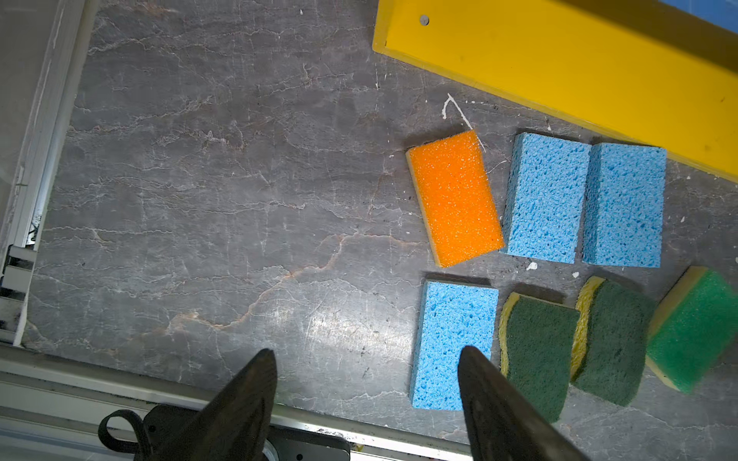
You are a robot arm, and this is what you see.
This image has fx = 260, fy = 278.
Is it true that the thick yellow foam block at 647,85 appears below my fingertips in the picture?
No.
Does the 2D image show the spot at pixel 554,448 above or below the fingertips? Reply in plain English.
The spot at pixel 554,448 appears below the fingertips in the 2D image.
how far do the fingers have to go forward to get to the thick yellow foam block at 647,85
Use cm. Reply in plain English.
The thick yellow foam block at 647,85 is 24.3 centimeters ahead.
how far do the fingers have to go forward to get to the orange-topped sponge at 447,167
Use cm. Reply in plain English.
The orange-topped sponge at 447,167 is 18.4 centimeters ahead.
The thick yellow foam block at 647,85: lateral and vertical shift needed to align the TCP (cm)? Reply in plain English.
Shift it 30.4 centimeters to the right and 8.3 centimeters up.
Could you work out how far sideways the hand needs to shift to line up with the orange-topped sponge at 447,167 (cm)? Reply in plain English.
7.9 centimeters to the right, approximately.
